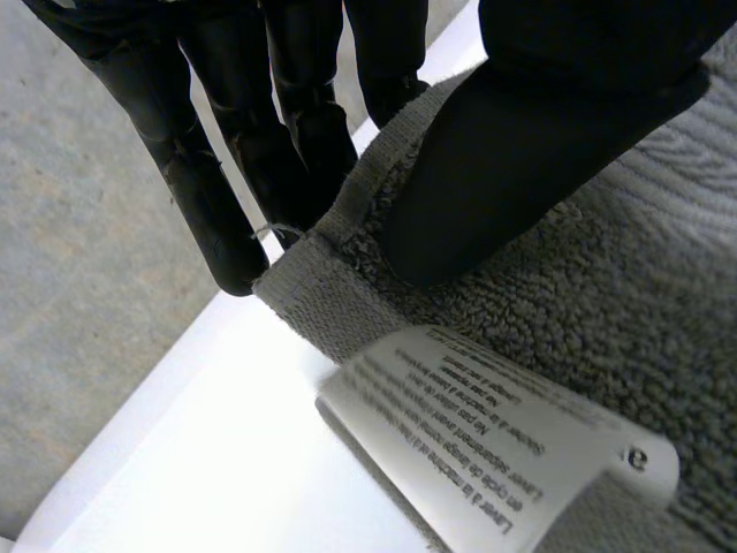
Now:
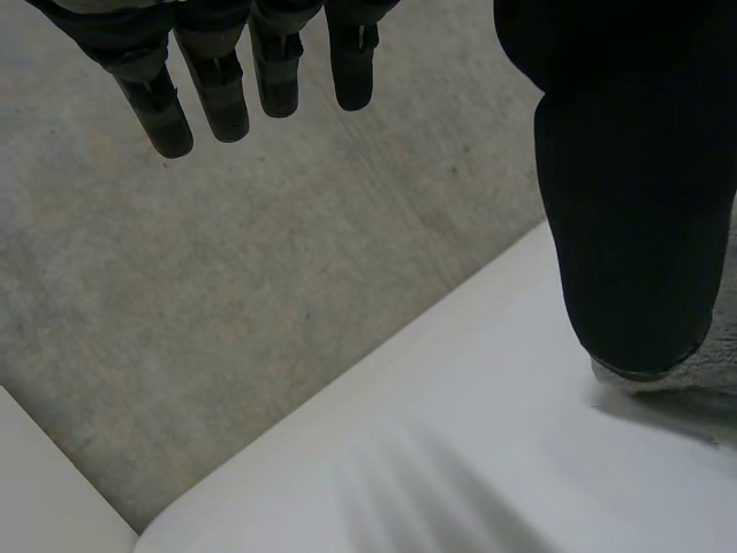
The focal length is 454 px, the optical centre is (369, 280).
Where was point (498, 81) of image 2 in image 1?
out of view
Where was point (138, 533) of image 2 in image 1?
[13, 540]
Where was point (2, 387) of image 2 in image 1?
out of view
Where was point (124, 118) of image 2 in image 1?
out of view
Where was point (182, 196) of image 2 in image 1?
out of view
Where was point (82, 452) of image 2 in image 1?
out of view
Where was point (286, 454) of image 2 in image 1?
[181, 376]
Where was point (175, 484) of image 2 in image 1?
[50, 462]
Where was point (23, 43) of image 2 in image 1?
out of view
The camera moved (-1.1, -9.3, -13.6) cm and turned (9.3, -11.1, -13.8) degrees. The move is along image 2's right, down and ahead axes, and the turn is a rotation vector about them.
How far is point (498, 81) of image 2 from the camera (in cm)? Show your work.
Match in image 1: out of view, so can't triangulate
Depth ≈ 70.4 cm
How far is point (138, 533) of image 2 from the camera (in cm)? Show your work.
Match in image 1: (13, 540)
Lens distortion: small
Corrected for the turn = (13, 540) rotated by (-9.3, 11.1, 13.8) degrees = (59, 520)
Parallax in x = 59 - 138 = -79 px
Pixels from centre = 59 - 369 = -310 px
Depth = (focal length · move right - pixels from centre · move ahead) / parallax = (454 · (-1.1) - (-310) · (-13.6)) / (-79) = (-499.4 - 4216) / (-79) = -4715.4 / (-79) = 59.7 cm
